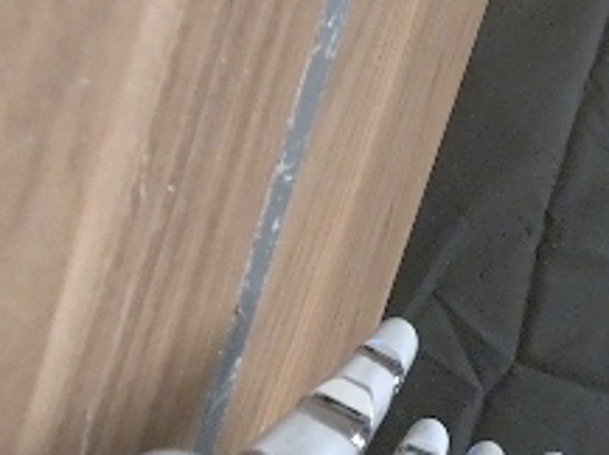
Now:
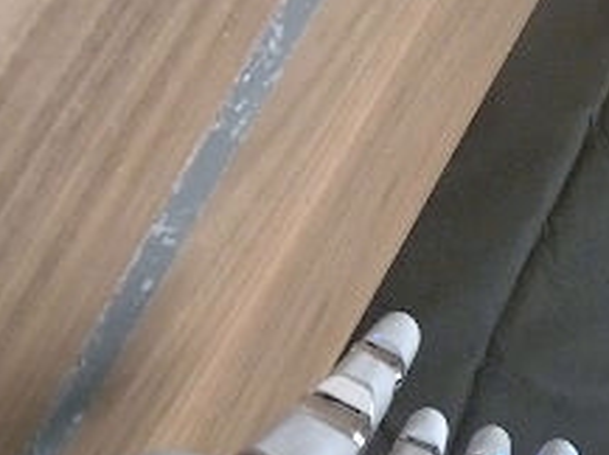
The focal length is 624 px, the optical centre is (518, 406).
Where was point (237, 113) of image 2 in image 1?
[329, 30]
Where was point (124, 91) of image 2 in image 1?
[253, 35]
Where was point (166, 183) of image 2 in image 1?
[283, 121]
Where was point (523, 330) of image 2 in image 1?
[578, 200]
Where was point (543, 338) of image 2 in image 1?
[599, 205]
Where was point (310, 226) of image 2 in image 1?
[379, 132]
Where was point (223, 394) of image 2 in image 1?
[325, 316]
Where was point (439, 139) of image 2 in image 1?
[472, 6]
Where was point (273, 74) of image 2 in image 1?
out of view
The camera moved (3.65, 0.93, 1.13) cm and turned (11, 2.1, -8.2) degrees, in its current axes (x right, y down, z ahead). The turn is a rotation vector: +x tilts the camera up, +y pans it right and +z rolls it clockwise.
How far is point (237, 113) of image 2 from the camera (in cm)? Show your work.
In image 1: (329, 30)
Lens distortion: small, but non-square pixels can throw off triangulation
Depth ≈ 19.9 cm
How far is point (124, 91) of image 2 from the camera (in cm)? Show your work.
In image 1: (253, 35)
Lens distortion: small, but non-square pixels can throw off triangulation
Depth ≈ 15.3 cm
